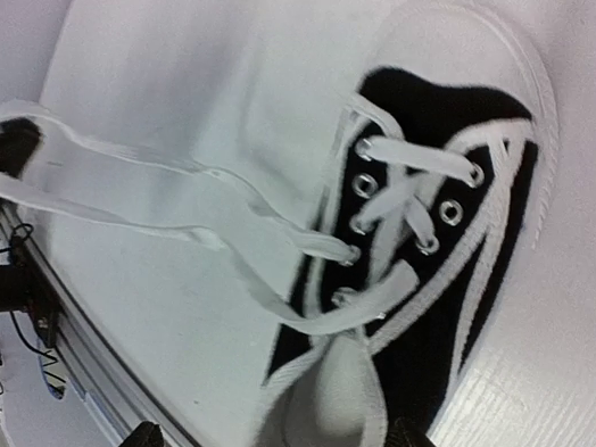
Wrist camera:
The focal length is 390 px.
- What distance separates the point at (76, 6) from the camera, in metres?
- 0.448 metres
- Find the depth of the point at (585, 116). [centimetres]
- 14.1 centimetres
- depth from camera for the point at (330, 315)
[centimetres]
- 13.3 centimetres
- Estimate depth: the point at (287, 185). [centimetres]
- 23.0 centimetres
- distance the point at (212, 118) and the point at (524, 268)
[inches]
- 8.6 inches
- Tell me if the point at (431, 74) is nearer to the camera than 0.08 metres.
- Nope
